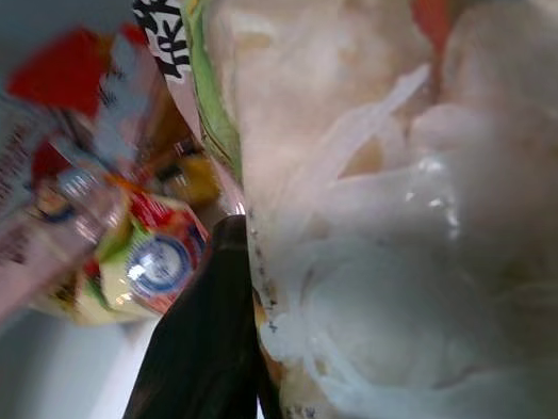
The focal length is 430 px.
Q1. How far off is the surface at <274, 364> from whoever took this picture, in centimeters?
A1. 6.1

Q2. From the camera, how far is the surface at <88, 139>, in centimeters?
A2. 15.1

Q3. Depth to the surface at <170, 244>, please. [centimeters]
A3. 15.0

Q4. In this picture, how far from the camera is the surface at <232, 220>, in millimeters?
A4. 81

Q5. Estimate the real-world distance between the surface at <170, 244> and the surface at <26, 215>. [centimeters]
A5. 5.1

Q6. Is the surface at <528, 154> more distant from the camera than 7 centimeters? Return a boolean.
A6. false

